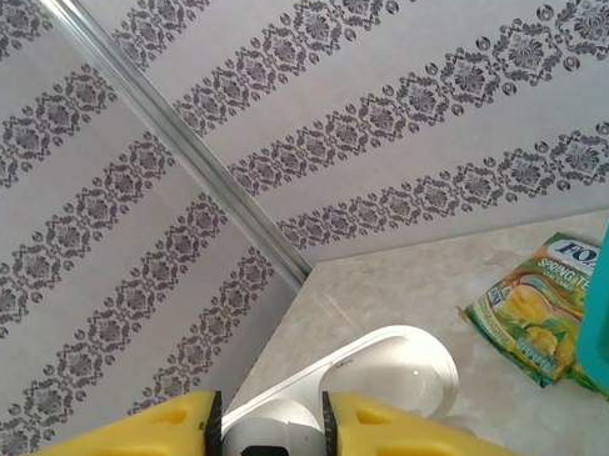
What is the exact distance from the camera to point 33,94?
2.215ft

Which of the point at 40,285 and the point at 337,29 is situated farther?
the point at 40,285

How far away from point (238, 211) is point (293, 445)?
2.582 feet

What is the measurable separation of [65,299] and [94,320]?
5.1cm

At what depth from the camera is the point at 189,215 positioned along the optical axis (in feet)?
2.666

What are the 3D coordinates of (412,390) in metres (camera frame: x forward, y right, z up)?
(0.102, 0.022, -0.033)

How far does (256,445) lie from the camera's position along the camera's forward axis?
8.7 cm

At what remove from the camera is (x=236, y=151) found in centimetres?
79.5

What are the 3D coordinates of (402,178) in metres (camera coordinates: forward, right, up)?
(0.672, 0.130, 0.067)

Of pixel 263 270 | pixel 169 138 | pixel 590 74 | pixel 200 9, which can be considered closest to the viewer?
pixel 590 74

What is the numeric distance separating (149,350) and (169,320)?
55mm

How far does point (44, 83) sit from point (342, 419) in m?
0.761

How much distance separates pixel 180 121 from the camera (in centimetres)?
80.4

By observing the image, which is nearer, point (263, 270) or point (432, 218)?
point (432, 218)

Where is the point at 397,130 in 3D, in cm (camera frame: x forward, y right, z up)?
(62.4, 11.5, 12.2)

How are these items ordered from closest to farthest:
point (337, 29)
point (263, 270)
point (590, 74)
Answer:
point (590, 74), point (337, 29), point (263, 270)

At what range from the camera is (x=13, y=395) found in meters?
0.596

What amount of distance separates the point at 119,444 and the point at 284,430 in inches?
1.22

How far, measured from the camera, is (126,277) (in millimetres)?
723

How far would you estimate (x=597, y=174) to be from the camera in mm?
540

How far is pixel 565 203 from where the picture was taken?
0.582m

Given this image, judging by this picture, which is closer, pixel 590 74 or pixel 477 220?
pixel 590 74

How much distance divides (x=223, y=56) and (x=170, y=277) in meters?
0.346
